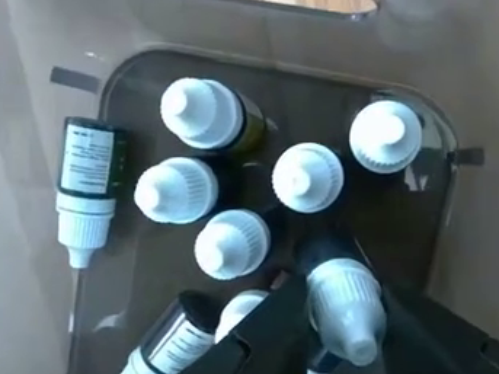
In the tool frame, the small white-capped bottle at [384, 137] is offset from the fingertips by 6 mm right, 37 mm up and 7 mm forward.
